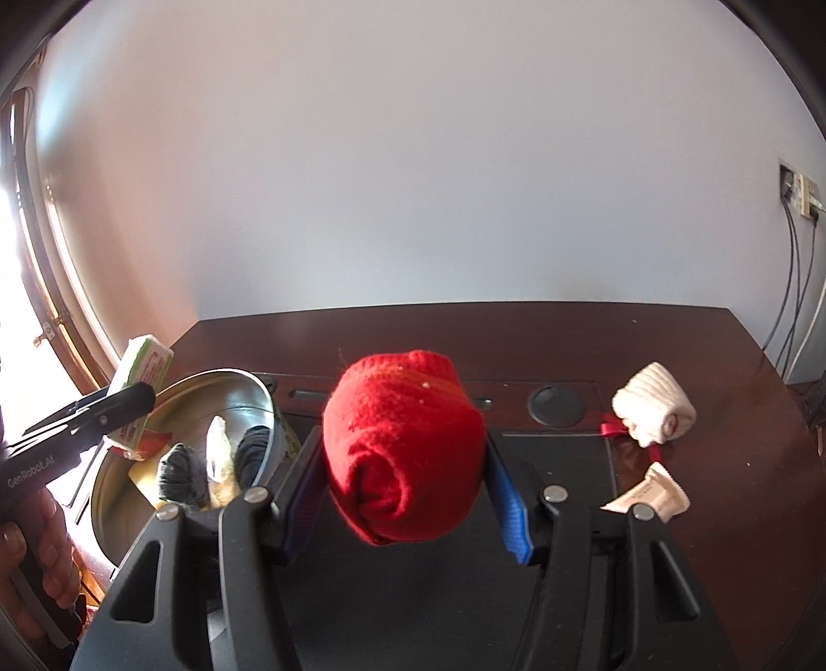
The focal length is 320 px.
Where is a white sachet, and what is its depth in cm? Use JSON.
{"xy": [653, 496], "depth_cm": 16.1}
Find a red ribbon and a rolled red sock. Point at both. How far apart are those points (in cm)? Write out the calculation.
Red ribbon: pixel (612, 426), depth ≈ 23.9 cm
Rolled red sock: pixel (403, 449), depth ≈ 7.9 cm
Offset across the image ≈ 19.5 cm
Depth offset = 23.9 - 7.9 = 16.0 cm
Distance = √(offset across the image² + depth offset²) = √(19.5² + 16.0²) = 25.2 cm
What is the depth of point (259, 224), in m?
0.471
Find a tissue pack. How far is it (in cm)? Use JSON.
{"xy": [142, 381], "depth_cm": 13.1}
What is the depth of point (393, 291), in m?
0.502
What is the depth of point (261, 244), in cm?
49.5
